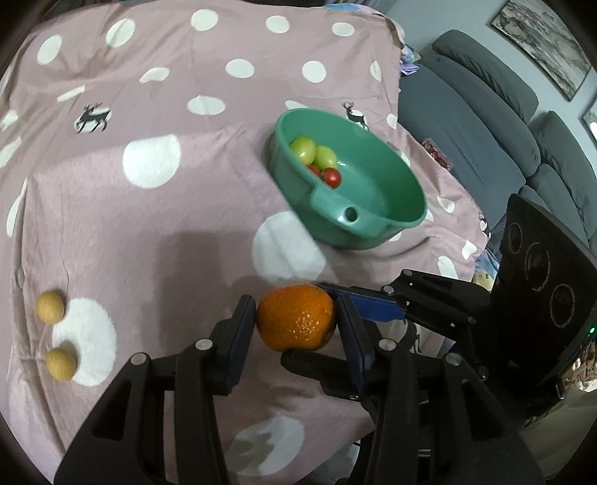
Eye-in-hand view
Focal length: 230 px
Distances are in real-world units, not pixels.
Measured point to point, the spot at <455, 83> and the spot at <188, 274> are 1111 millimeters apart.
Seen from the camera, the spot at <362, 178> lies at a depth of 351 millimeters.
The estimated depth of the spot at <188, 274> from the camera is 175 millimeters.
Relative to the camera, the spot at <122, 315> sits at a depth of 134 millimeters.
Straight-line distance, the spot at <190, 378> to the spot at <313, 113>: 321 millimeters.
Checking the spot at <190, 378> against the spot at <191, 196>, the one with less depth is the spot at <190, 378>.
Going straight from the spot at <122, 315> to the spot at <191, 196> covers 134 millimeters.
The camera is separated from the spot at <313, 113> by 282 millimeters.
